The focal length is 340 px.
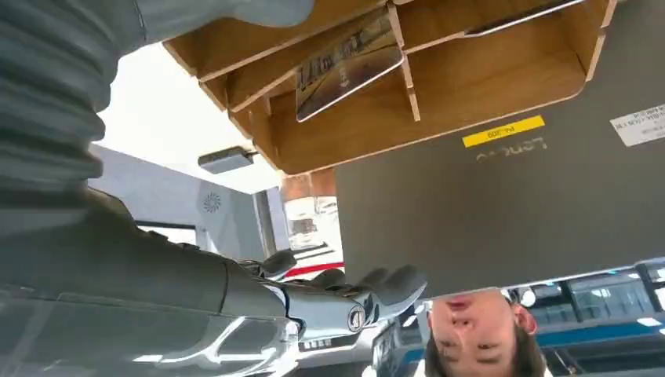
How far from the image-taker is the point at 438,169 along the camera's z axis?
34.6 centimetres

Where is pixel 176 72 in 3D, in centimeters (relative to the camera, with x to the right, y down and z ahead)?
(-14.7, -11.2, 31.8)

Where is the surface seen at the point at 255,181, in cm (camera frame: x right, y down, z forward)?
(-15.3, -2.0, 66.8)

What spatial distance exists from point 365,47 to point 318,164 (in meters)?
0.10

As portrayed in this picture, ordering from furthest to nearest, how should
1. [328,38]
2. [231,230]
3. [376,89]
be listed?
[231,230] → [376,89] → [328,38]

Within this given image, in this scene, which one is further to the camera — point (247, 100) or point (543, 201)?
point (543, 201)

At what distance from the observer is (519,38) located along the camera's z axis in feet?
0.68

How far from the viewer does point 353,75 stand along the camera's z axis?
5.68 inches

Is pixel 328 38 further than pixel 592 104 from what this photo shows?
No

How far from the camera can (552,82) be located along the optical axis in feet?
0.64

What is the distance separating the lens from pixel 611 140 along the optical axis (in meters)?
0.29

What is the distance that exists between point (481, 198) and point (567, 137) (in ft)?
0.31

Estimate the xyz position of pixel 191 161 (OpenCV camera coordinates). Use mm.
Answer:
(-218, -46, 522)

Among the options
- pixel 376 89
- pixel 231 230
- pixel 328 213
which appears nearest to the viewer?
pixel 376 89

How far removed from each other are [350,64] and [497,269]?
0.23m

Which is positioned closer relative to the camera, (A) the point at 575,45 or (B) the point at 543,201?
(A) the point at 575,45

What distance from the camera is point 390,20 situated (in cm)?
14.6

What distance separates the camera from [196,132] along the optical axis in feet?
1.43

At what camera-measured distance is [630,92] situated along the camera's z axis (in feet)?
0.97

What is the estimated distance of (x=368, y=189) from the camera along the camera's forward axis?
1.212 feet

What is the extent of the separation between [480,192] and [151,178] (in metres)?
2.64

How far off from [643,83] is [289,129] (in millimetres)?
312

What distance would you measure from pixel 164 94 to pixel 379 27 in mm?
280
